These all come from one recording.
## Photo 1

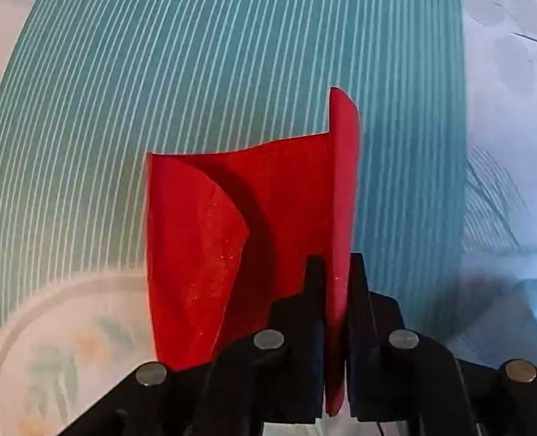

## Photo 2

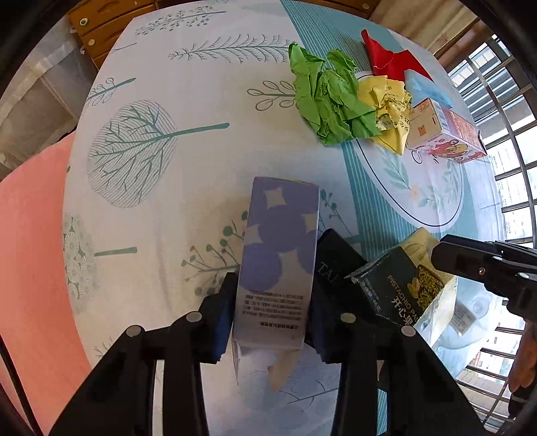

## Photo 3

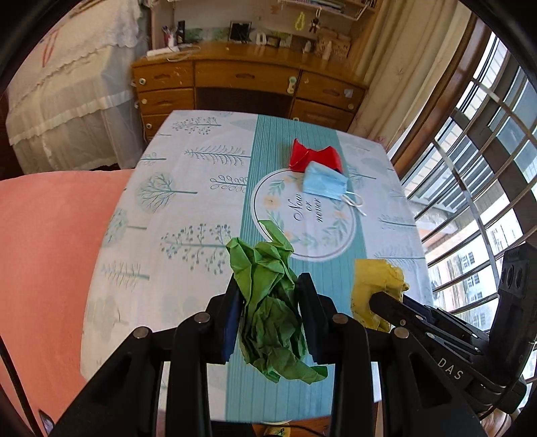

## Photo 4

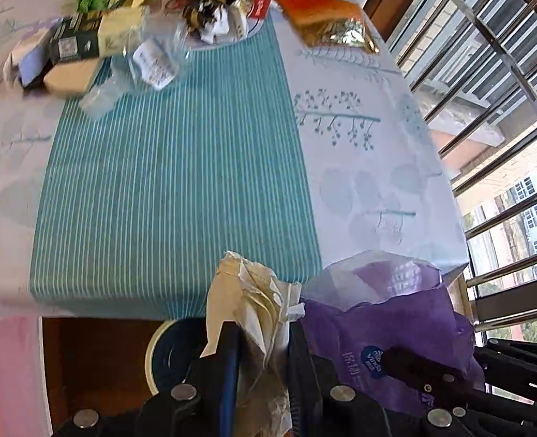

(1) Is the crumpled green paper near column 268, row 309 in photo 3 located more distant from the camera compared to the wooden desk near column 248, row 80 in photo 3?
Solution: No
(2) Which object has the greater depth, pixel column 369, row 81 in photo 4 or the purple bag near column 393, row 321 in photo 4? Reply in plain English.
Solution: I'd go with pixel column 369, row 81 in photo 4.
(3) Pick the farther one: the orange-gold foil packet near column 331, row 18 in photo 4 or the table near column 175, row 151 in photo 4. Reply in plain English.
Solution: Probably the orange-gold foil packet.
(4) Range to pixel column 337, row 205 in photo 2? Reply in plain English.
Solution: Approximately 5.7 inches.
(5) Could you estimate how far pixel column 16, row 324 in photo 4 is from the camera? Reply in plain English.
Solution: Roughly 14.1 inches from the viewpoint.
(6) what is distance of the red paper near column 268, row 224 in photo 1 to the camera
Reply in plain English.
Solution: Close to 5.1 inches.
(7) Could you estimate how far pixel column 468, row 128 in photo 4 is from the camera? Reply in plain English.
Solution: 26.3 inches, roughly.
